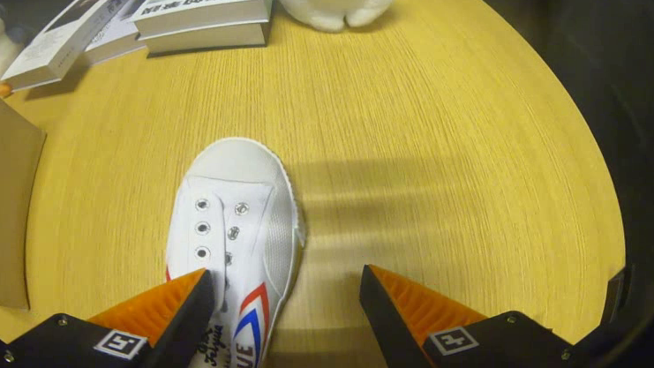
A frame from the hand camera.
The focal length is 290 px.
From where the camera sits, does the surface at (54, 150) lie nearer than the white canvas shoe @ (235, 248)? No.
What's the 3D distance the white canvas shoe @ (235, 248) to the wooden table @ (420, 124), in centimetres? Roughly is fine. Approx. 20 centimetres.
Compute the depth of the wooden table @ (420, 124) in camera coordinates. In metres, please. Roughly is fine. Approx. 0.26 metres.
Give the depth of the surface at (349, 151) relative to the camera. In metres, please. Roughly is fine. Approx. 0.25 metres.
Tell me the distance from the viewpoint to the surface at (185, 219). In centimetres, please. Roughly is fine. Approx. 17 centimetres.
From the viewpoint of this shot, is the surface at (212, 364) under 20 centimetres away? Yes.
